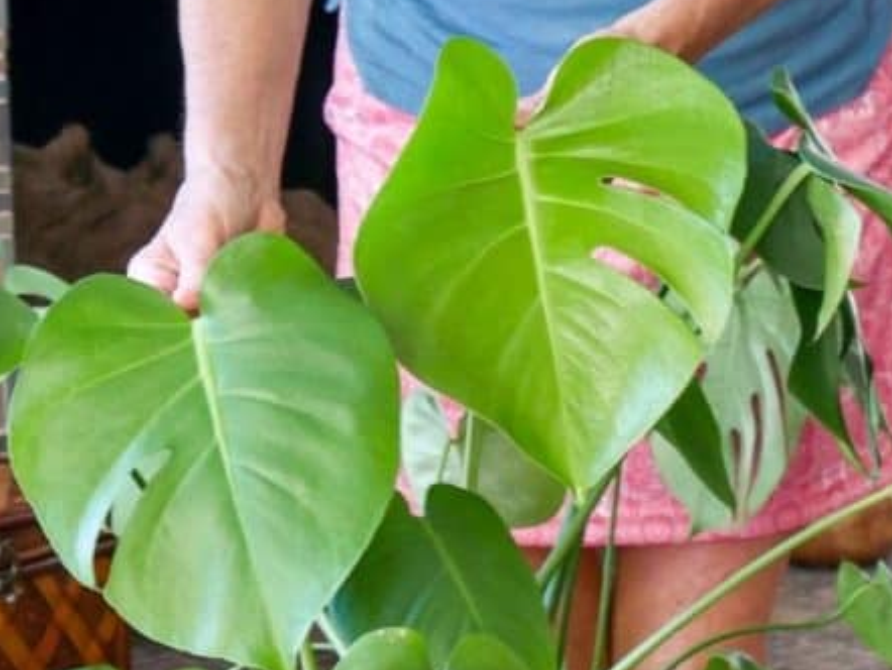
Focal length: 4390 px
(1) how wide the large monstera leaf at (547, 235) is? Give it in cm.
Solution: around 24 cm
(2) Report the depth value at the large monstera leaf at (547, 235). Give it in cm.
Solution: around 258 cm
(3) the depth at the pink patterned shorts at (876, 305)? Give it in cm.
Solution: around 339 cm
